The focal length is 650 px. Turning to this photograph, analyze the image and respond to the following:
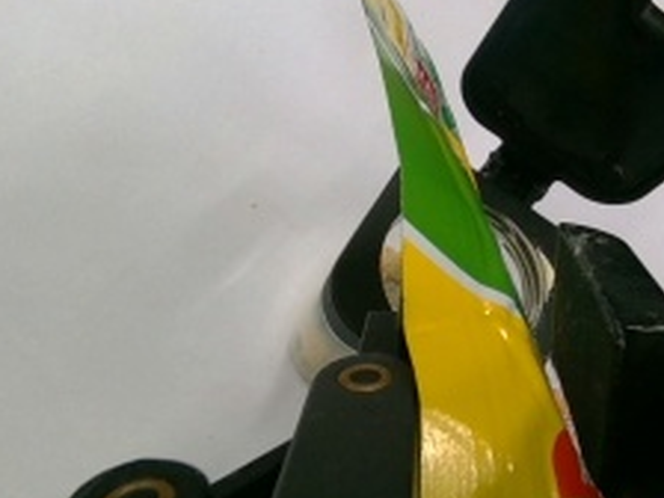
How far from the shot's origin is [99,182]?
0.277m

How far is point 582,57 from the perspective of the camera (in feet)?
0.588

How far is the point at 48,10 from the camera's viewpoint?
0.301m

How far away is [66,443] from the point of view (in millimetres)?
240

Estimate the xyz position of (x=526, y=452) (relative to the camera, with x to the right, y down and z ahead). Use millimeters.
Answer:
(24, 25, 76)

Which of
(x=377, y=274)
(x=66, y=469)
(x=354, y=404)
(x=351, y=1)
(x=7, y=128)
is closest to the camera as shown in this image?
(x=354, y=404)

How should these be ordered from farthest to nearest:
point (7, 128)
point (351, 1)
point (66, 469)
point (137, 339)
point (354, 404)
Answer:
point (351, 1) → point (7, 128) → point (137, 339) → point (66, 469) → point (354, 404)

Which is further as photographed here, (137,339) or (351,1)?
(351,1)

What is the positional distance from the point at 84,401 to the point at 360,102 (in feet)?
0.580

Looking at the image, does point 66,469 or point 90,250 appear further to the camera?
point 90,250

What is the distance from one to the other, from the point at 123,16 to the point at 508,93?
7.40 inches

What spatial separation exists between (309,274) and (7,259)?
11.1 centimetres

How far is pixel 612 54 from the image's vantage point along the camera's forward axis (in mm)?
174

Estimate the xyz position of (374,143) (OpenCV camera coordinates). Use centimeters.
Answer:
(2.2, -5.0, 31.1)

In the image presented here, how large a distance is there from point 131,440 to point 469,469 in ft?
0.643

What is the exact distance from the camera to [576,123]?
196 mm

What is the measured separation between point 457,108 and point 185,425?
199 millimetres

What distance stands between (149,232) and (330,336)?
8.5 centimetres

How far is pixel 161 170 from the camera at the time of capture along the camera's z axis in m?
0.285

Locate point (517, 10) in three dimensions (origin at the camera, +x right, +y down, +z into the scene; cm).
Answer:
(5.3, -6.9, 18.0)

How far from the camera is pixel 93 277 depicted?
0.263 m

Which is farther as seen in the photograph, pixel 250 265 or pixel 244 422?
pixel 250 265

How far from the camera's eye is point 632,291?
0.267 ft
